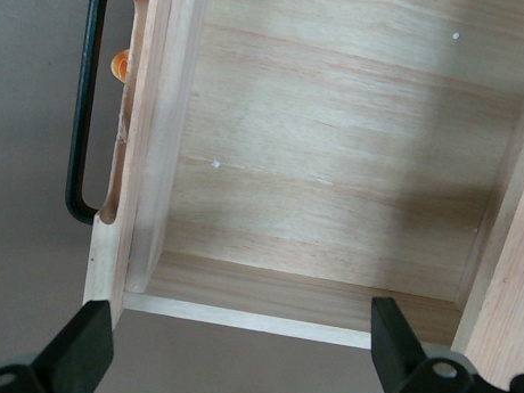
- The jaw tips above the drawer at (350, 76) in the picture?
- no
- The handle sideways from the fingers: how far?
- left: 4.6 inches
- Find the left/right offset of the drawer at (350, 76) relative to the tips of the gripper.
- right: 2.9 inches
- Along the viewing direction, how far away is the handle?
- 11.9 inches
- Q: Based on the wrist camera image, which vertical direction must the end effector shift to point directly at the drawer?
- up
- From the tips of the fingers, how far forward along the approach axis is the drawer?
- 7.6 inches
